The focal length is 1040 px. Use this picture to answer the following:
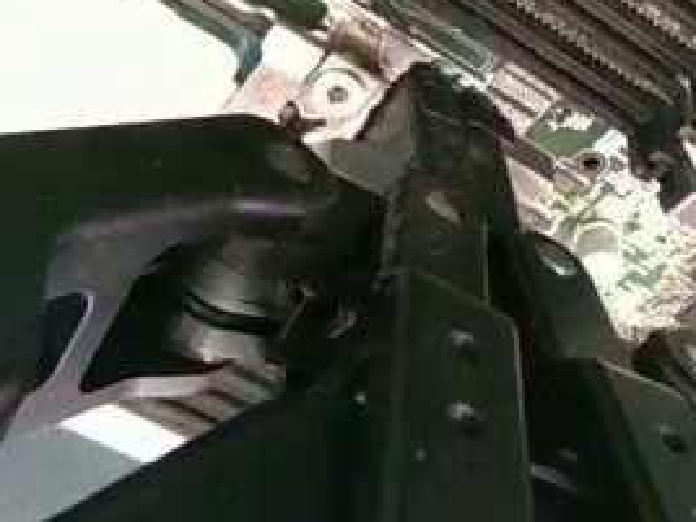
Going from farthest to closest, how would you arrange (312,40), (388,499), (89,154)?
(312,40), (89,154), (388,499)

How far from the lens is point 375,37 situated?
0.162 metres

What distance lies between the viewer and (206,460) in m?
0.078

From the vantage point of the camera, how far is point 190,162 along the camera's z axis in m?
0.102

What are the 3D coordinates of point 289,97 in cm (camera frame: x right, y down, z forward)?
(-0.9, -2.6, 16.6)

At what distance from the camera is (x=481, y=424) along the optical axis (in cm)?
8.3

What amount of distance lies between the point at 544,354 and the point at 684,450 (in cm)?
1.9

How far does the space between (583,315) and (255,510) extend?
0.169 feet

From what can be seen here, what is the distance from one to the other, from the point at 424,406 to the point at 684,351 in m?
0.048

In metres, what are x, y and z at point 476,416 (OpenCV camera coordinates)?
(0.010, 0.012, 0.083)

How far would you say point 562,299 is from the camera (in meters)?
0.114

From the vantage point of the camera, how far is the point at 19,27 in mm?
160

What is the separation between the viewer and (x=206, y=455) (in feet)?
0.256

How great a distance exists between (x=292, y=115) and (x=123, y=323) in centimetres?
6.8

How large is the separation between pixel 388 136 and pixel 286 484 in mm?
74

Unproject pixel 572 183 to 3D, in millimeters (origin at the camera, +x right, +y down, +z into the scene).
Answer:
(39, -14, 178)

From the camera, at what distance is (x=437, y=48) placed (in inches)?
6.44

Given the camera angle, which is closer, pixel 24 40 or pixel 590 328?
pixel 590 328

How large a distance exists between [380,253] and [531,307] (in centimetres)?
1.7

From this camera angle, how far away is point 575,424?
3.79 inches

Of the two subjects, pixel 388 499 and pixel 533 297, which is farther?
pixel 533 297

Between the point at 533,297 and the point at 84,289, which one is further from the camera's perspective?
the point at 533,297

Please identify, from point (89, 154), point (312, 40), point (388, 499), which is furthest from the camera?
point (312, 40)
